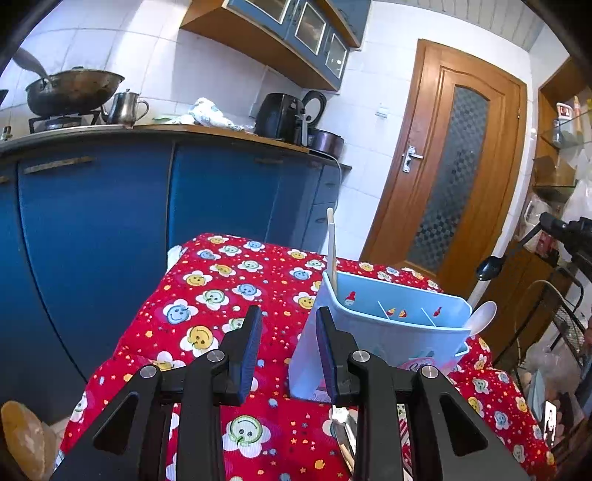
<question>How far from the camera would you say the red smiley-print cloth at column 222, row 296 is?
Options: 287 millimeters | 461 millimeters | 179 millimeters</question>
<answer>287 millimeters</answer>
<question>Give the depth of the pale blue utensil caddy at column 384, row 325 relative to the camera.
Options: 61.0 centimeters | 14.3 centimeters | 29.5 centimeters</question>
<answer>14.3 centimeters</answer>
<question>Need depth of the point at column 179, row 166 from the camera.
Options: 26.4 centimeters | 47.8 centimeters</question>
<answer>47.8 centimeters</answer>
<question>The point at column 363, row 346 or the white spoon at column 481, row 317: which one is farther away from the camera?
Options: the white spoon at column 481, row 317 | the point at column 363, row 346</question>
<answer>the white spoon at column 481, row 317</answer>
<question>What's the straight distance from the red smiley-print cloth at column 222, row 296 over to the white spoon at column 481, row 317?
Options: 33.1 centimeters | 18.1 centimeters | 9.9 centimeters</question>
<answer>33.1 centimeters</answer>
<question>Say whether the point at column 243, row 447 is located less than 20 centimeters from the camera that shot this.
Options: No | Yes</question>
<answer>Yes</answer>
